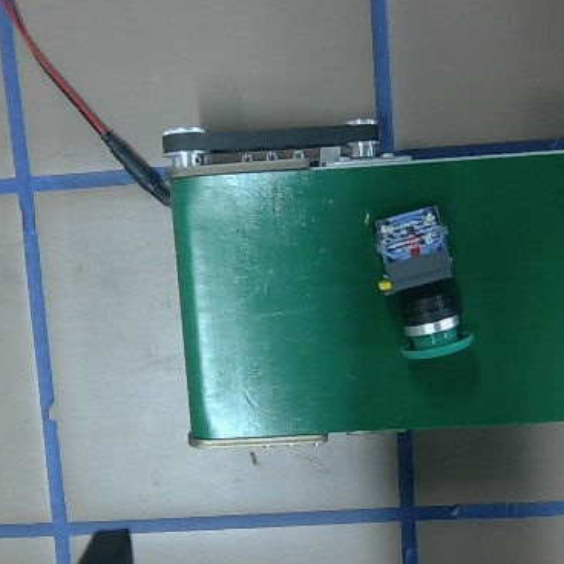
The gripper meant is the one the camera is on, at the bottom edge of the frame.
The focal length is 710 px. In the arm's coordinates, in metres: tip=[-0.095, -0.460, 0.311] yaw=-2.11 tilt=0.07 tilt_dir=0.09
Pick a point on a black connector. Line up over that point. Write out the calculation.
Black connector: at (137, 167)
Where the gripper would land: (333, 364)
Offset right in the picture ≈ -0.123 m
Offset up in the picture ≈ 0.120 m
Picture right, in the arm's axes = (cos(yaw), sin(yaw)) = (cos(-2.11), sin(-2.11)) = (-0.513, -0.858)
Picture up, in the arm's axes = (-sin(yaw), cos(yaw)) = (0.858, -0.513)
Move = offset right · picture right + offset up · picture up = -0.123 · (-0.513, -0.858) + 0.120 · (0.858, -0.513) = (0.166, 0.044) m
Goal = tip + move = (-0.095, -0.460) + (0.166, 0.044) = (0.071, -0.416) m
Length of the move = √(0.166² + 0.044²) = 0.172 m
Lined up before the move (within 0.02 m)? 0.172 ≥ 0.02, so no
